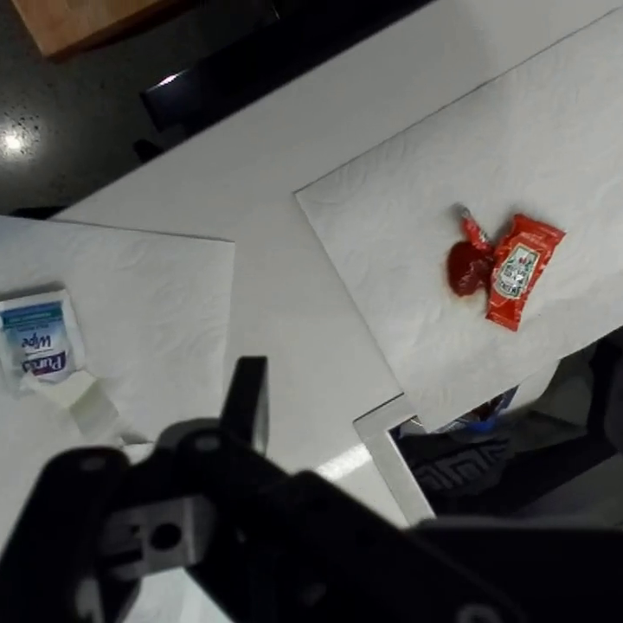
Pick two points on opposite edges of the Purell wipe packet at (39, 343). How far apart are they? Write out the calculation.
Actual size: about 5.5 cm
Endpoints: (24, 297), (52, 383)
Apparent size = sqrt((52 - 24)^2 + (383 - 297)^2) = 90 px
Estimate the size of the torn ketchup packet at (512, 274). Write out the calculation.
Actual size: about 6.8 cm
Endpoints: (490, 319), (539, 223)
Apparent size = sqrt((539 - 490)^2 + (319 - 223)^2) = 108 px
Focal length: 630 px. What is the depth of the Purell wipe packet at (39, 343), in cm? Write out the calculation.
Depth = focal length * actual size / apparent size = 630 * 5.5 / 90 = 38.5 cm
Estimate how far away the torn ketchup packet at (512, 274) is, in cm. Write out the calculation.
Depth = focal length * actual size / apparent size = 630 * 6.8 / 108 = 39.7 cm
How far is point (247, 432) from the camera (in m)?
0.12
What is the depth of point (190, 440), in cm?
11.5
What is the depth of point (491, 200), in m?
0.40
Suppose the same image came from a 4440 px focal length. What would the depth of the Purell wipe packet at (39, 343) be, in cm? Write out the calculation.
Depth = focal length * actual size / apparent size = 4440 * 5.5 / 90 = 271.3 cm
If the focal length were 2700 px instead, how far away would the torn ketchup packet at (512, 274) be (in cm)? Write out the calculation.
Depth = focal length * actual size / apparent size = 2700 * 6.8 / 108 = 170.0 cm
